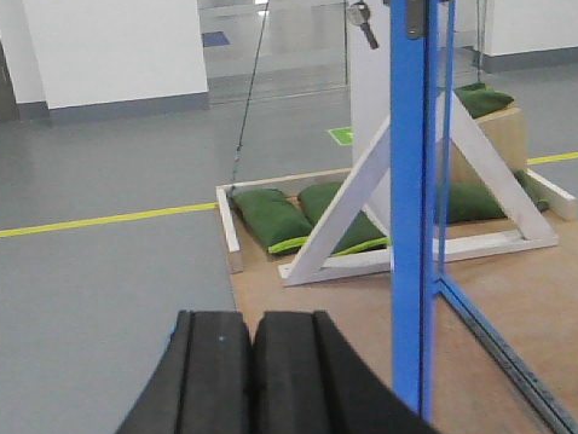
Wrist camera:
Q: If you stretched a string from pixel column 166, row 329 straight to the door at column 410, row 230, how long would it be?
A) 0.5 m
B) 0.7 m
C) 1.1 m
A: C) 1.1 m
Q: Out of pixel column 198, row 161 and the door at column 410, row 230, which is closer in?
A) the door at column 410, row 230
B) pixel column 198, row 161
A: A) the door at column 410, row 230
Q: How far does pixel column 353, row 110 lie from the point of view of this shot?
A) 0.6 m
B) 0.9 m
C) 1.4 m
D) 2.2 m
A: D) 2.2 m
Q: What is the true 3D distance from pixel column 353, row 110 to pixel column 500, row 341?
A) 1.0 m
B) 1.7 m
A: A) 1.0 m
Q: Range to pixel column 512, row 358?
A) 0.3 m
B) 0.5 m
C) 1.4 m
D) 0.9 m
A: C) 1.4 m
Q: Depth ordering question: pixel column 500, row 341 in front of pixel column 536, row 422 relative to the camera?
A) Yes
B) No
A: B) No
